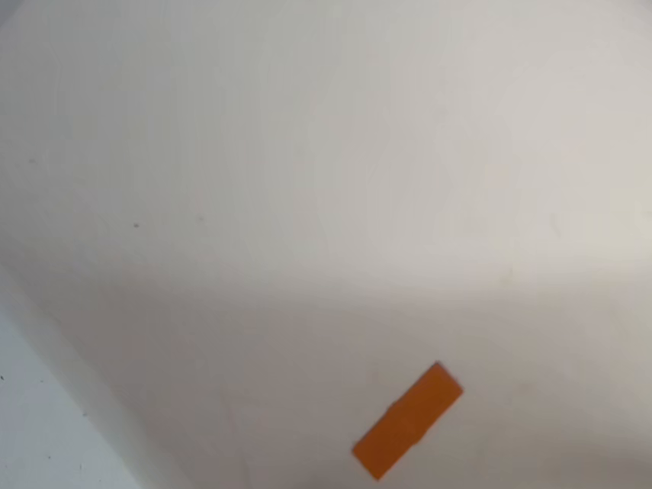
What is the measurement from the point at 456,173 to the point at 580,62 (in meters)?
0.04

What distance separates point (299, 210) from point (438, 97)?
3.9cm

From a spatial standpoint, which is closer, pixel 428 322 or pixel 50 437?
pixel 428 322

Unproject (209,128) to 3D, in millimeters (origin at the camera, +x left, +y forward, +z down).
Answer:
(23, 127, -24)

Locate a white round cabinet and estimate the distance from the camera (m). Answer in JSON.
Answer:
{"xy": [365, 146], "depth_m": 0.116}

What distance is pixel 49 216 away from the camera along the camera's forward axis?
142mm

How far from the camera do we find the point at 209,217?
12.3 centimetres

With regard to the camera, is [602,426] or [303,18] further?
[303,18]

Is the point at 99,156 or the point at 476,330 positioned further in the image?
the point at 99,156

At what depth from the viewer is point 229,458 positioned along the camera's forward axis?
11.1 cm

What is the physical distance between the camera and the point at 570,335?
9.1 cm

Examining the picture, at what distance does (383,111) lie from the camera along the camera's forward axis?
0.12 m

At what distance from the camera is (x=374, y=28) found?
123 millimetres

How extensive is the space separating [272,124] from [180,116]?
2.1 cm

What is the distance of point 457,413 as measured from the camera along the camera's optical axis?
0.302ft

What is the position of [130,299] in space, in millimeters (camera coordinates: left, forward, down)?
(38, 129, 11)

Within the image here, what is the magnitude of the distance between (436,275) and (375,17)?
6.1 cm

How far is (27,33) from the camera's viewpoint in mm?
151
